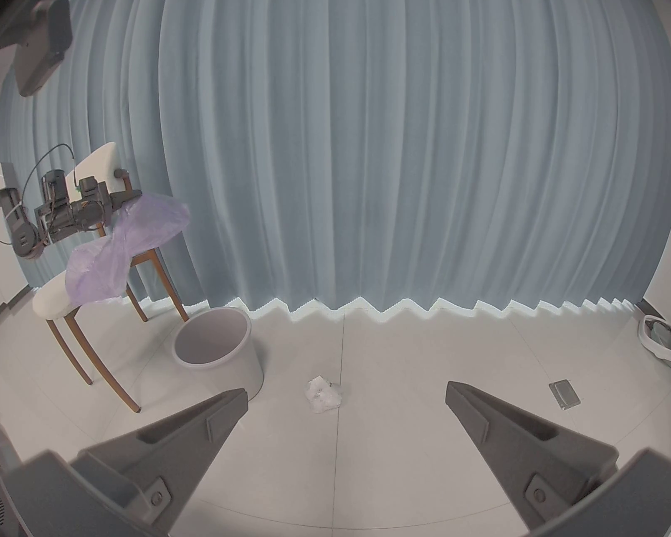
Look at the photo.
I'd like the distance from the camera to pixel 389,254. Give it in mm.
Close to 746 millimeters.
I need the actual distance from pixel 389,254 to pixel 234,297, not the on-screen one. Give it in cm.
~75.8 centimeters
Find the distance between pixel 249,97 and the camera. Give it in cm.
Maybe 61.0 centimeters.
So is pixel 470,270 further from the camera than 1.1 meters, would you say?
No.
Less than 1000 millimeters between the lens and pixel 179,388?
Yes.
